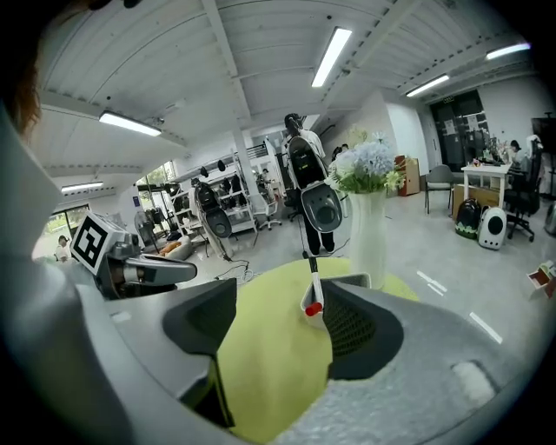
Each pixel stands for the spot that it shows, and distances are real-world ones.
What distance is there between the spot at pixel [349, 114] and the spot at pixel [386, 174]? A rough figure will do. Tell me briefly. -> Close to 497 centimetres.
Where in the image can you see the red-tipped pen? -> [316, 290]
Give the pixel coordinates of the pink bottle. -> This photo doesn't show any pink bottle.
